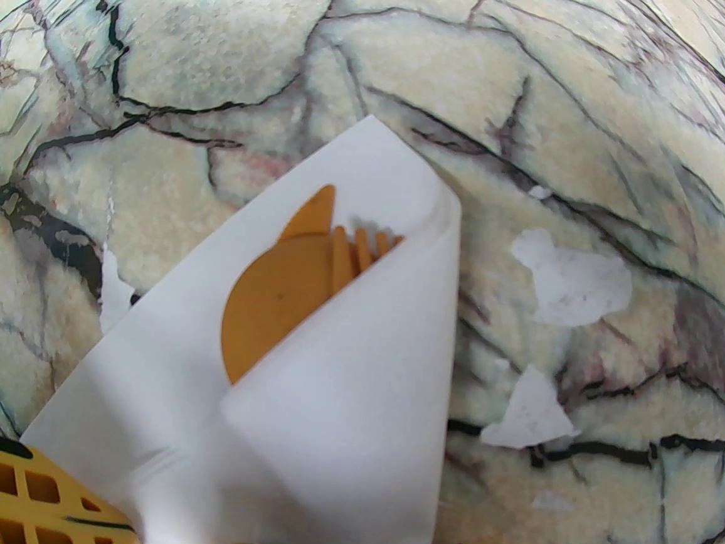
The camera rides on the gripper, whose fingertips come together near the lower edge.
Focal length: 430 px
Distance between end-effector fingertips and the napkin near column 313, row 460, in cm? About 2.3 cm straight-line.
